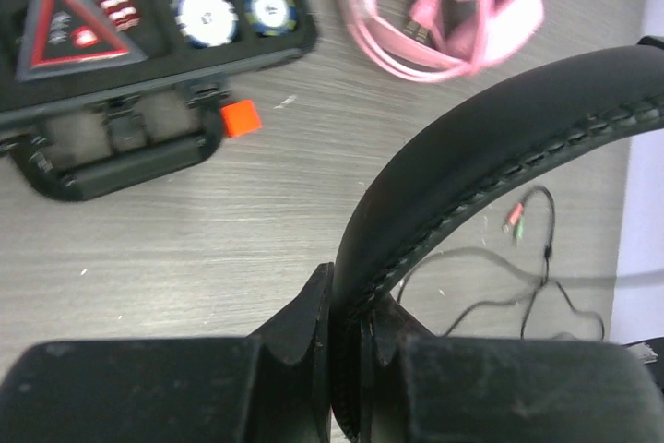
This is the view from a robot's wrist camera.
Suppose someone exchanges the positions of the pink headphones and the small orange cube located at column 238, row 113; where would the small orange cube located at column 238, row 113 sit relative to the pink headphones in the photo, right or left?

right

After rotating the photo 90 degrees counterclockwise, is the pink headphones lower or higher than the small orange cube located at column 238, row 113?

higher

